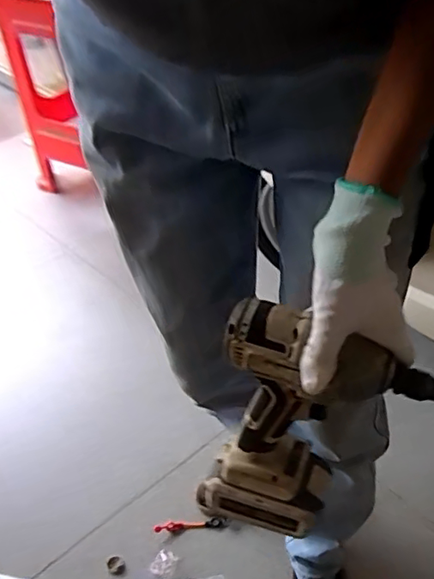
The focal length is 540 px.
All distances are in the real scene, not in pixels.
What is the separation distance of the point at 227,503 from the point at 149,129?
33.5 centimetres

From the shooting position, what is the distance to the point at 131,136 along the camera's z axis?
51.2cm

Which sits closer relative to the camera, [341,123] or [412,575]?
[341,123]

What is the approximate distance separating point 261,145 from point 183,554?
0.699m

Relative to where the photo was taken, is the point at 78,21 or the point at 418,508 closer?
the point at 78,21

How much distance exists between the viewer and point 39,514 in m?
2.079

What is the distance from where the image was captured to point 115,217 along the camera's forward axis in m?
0.561

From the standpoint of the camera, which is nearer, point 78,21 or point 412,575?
point 78,21

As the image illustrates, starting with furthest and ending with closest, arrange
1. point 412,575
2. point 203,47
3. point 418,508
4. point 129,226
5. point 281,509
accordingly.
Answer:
point 418,508 → point 412,575 → point 129,226 → point 281,509 → point 203,47

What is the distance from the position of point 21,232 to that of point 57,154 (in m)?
0.899

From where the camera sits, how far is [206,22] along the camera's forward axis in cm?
39.4

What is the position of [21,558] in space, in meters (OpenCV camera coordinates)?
(-0.698, 0.979, 1.924)

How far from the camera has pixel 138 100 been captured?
0.492 meters

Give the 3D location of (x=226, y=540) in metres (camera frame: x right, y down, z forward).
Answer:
(0.013, 0.442, 0.886)

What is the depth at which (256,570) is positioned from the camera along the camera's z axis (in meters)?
0.826

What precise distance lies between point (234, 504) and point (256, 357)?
0.193 metres

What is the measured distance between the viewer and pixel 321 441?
21.44 inches

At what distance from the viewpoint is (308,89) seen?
0.443 metres

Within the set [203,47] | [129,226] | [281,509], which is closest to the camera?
[203,47]

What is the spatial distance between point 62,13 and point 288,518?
45.9cm

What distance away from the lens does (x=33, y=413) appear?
2.332m

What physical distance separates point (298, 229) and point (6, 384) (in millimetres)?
2106

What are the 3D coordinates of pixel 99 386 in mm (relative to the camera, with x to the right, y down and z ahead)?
(-511, 469, 2546)
